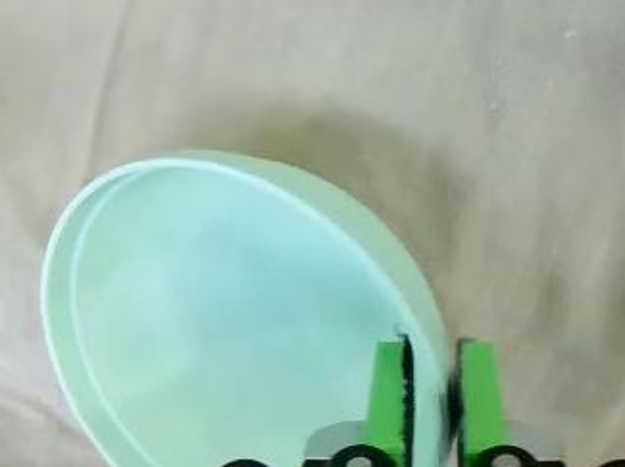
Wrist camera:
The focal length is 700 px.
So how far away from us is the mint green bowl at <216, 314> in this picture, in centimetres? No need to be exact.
about 19 cm
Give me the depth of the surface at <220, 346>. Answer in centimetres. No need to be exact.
about 19 cm
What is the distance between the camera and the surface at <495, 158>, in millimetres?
about 180 mm
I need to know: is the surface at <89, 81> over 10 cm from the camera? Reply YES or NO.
YES
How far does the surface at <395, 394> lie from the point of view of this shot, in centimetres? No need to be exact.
about 13 cm
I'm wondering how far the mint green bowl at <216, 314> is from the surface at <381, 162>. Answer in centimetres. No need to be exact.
about 6 cm
